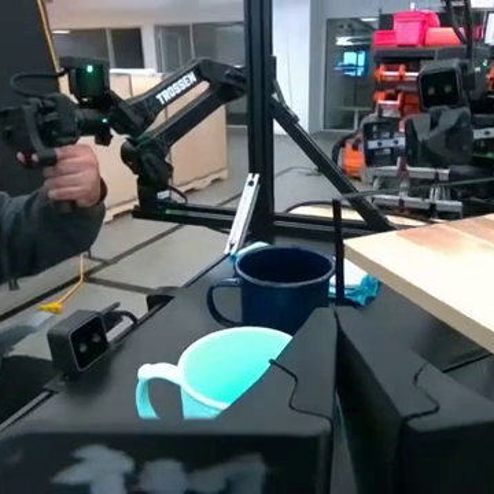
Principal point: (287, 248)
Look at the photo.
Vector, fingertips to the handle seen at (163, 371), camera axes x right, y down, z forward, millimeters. (-92, 61, 181)
